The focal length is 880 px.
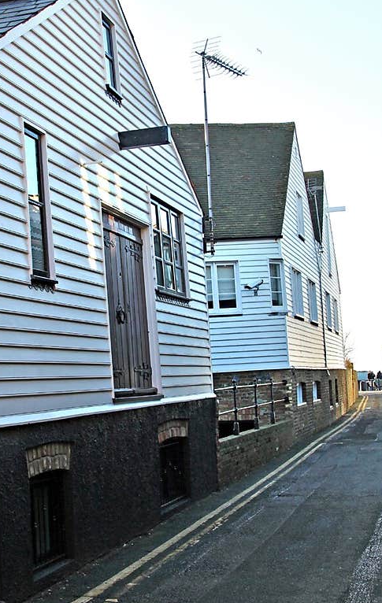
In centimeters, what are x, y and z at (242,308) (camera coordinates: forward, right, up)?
(2660, 155, -23)

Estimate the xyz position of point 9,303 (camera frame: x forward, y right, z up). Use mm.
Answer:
(9199, -1907, -21)

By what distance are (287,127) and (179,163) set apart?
15.9 metres

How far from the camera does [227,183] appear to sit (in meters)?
29.3

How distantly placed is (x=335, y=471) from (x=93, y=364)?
8076 millimetres

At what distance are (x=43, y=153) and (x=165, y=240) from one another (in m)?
5.10

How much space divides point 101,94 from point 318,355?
22.3 metres

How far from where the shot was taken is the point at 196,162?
30715 millimetres

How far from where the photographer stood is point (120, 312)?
12.9m

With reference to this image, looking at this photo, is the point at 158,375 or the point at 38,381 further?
the point at 158,375

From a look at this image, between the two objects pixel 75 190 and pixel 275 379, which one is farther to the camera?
pixel 275 379

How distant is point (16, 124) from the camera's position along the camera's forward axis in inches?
388

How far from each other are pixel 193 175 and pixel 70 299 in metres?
19.8

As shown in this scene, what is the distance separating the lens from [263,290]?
26.8 m

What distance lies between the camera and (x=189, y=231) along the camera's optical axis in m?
17.0

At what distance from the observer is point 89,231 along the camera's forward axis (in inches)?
461

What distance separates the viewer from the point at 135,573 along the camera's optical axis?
975cm

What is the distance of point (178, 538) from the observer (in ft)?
38.4

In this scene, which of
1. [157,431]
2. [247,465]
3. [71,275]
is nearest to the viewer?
[71,275]

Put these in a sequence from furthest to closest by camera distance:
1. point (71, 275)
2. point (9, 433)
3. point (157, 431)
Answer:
1. point (157, 431)
2. point (71, 275)
3. point (9, 433)

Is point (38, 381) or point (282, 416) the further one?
point (282, 416)

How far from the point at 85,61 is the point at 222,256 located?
15.1m

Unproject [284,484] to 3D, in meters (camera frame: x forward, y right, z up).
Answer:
(16.35, 1.75, -3.42)
